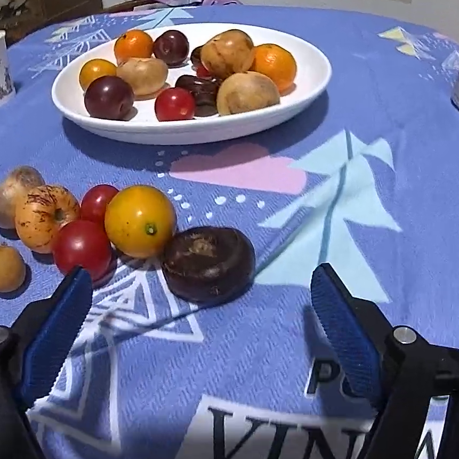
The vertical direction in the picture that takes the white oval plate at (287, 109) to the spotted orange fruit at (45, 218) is down.
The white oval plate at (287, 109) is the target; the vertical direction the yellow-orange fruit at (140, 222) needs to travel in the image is up.
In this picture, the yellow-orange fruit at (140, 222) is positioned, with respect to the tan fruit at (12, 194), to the right.
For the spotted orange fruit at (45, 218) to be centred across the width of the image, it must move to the right.
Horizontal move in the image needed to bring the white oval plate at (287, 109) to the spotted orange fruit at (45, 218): left.
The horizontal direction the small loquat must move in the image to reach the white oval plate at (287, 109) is right.
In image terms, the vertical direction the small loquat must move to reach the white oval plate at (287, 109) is up.
